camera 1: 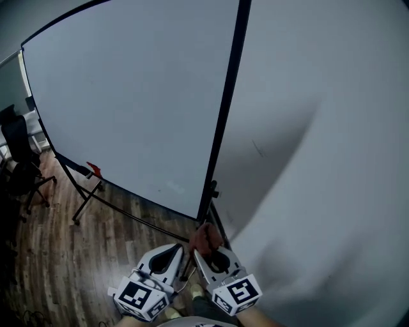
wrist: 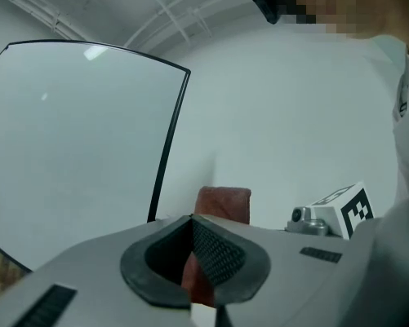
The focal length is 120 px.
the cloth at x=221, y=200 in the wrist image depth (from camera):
14.4 cm
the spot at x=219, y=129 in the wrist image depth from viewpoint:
76.0 cm
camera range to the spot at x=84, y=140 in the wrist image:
26.3 cm
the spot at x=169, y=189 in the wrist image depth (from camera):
80.7 cm
